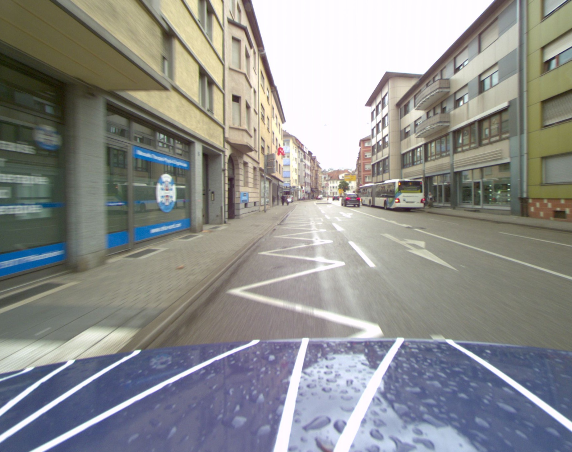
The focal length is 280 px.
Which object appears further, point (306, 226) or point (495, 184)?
point (495, 184)

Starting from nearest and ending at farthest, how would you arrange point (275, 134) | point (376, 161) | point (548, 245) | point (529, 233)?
point (548, 245), point (529, 233), point (275, 134), point (376, 161)

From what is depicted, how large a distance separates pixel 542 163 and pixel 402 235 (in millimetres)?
10870

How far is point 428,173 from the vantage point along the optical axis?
28104 millimetres

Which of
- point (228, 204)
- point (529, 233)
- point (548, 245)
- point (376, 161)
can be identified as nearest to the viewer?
point (548, 245)

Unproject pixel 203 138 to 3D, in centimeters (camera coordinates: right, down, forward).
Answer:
(-328, -354, 1124)

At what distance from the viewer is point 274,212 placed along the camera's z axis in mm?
24312

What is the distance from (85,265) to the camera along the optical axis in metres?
5.59

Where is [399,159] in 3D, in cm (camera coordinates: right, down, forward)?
(1551, -910, 3650)

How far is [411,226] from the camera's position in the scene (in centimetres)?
1319

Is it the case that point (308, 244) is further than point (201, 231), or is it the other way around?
point (201, 231)

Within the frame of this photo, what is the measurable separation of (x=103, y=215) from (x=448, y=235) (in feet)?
34.6

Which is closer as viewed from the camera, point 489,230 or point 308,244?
point 308,244

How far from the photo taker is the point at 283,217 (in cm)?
1937

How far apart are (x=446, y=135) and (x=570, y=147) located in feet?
42.5

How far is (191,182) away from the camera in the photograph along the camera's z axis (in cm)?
1043

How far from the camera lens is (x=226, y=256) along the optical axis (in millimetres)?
7540

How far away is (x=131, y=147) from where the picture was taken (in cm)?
711

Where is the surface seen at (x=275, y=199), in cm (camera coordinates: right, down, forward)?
(-120, -347, 3615)

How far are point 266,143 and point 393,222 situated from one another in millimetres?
16996

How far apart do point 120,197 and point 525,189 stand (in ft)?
64.9

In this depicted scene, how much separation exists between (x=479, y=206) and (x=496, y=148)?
23.9ft

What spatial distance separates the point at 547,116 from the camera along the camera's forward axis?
13.6m
